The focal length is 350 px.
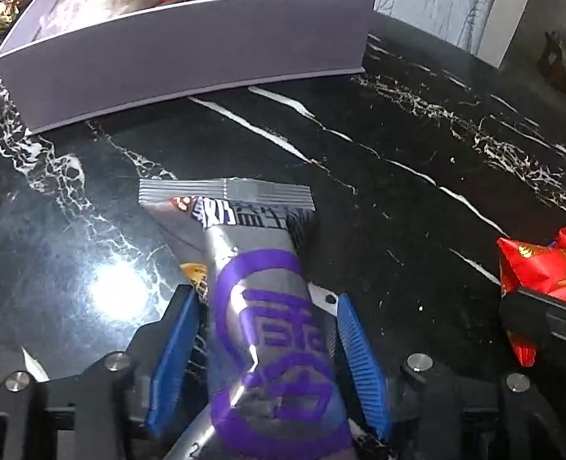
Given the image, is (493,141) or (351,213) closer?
(351,213)

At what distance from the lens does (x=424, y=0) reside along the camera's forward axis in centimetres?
40.8

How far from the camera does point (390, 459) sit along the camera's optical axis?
0.101 m

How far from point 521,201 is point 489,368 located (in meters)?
0.099

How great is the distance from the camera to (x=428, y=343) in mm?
124

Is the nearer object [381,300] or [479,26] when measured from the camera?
[381,300]

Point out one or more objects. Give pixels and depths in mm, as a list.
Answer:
- silver-and-purple snack packet (267, 332): 89 mm
- open lilac box (181, 59): 166 mm

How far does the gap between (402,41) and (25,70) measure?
269 mm

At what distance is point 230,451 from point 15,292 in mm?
119

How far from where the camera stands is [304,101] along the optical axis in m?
0.190

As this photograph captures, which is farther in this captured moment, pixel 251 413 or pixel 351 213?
pixel 351 213

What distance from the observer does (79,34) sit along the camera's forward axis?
0.131m

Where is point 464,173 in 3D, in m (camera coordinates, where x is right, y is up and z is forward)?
(0.100, 0.029, 0.171)

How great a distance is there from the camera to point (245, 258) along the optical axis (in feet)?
0.333

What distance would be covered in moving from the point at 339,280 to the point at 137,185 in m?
0.101

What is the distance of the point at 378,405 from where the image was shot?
0.253ft

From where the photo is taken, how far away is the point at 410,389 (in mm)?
78

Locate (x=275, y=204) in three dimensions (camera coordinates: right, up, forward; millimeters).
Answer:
(-3, 9, 120)
